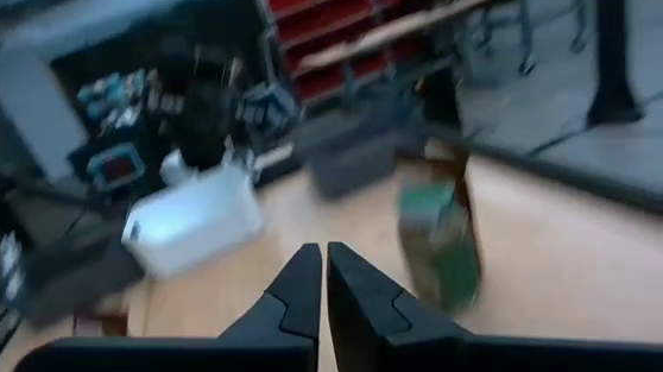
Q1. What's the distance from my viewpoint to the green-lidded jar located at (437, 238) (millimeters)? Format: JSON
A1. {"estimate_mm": 269}

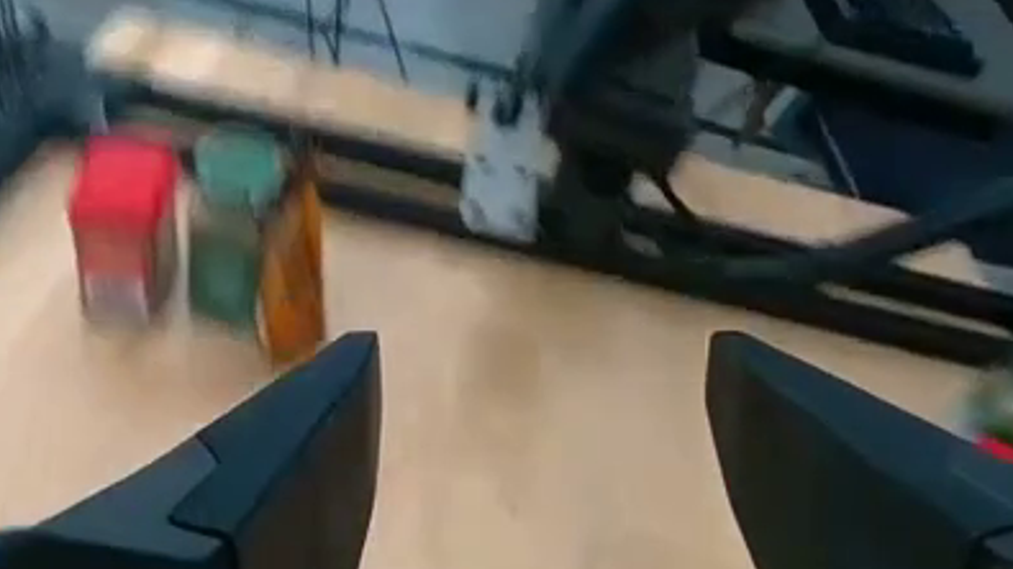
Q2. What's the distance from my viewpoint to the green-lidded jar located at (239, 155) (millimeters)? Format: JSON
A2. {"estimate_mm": 420}

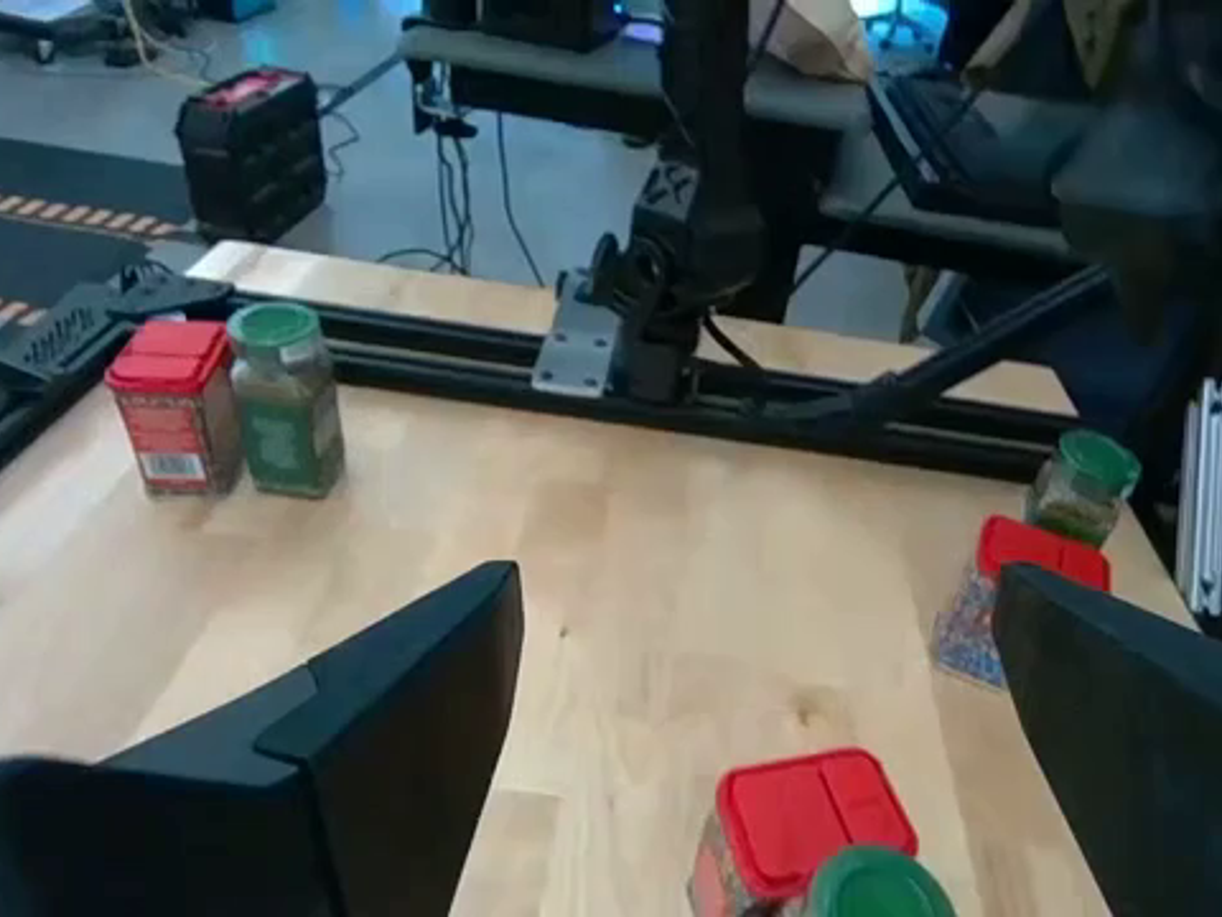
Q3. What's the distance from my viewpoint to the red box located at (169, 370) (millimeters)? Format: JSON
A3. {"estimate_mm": 427}

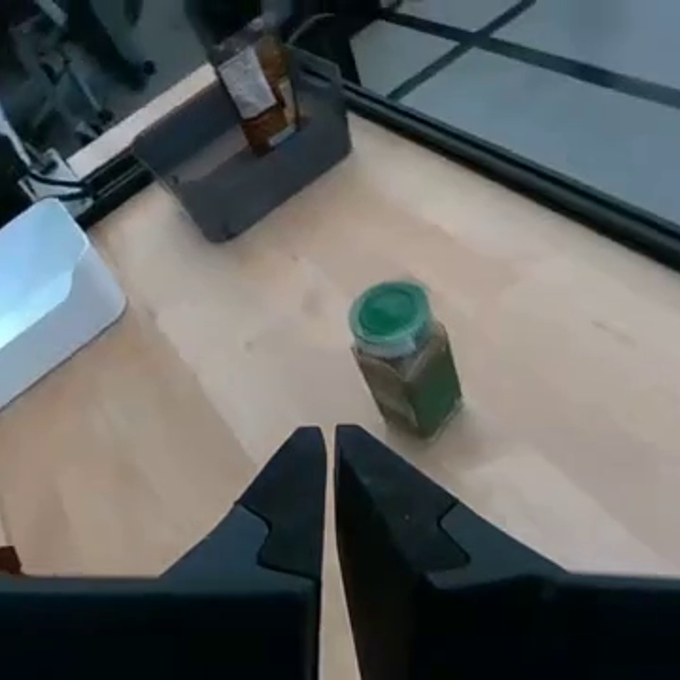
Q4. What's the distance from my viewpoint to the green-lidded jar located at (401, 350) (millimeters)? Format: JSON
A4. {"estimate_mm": 322}

